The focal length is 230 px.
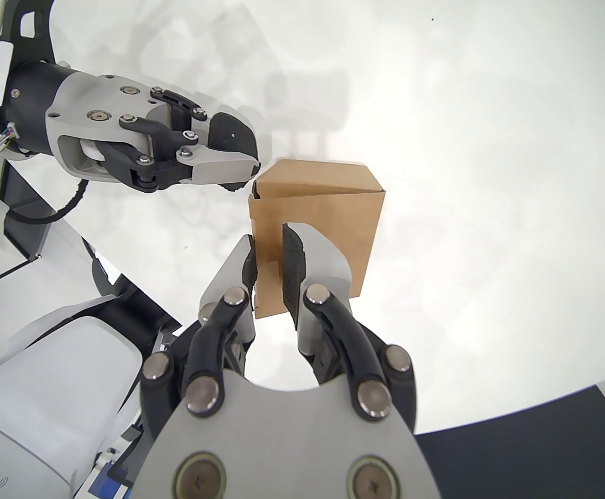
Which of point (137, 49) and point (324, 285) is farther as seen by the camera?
point (137, 49)

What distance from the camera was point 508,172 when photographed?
0.597 feet

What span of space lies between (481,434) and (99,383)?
0.630 metres

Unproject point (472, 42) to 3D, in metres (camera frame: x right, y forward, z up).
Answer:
(0.129, 0.150, 0.143)

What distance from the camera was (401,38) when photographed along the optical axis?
158mm

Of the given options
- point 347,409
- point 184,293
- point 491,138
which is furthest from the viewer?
point 184,293

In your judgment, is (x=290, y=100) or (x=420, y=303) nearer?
(x=290, y=100)

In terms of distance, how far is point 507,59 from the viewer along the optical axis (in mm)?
149

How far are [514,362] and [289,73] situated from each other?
1.405ft

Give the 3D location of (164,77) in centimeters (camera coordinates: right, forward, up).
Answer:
(-12.0, 20.1, 14.8)

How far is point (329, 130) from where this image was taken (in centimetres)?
19.8

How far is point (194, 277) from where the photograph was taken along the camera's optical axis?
30.9 cm

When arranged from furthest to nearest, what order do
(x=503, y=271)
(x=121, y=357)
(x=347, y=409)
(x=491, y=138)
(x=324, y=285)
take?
1. (x=121, y=357)
2. (x=503, y=271)
3. (x=491, y=138)
4. (x=324, y=285)
5. (x=347, y=409)

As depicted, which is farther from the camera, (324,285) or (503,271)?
(503,271)

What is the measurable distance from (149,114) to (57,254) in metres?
1.812

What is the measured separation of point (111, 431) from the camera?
0.348m

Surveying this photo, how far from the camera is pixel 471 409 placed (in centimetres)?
32.7

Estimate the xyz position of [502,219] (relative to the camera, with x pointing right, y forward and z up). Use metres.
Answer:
(0.193, 0.200, 0.017)

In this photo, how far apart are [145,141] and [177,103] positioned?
0.040 meters

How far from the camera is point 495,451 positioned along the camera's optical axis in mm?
327

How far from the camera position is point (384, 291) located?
0.858 ft

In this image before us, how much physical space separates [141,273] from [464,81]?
426 mm

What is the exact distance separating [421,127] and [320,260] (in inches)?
6.39
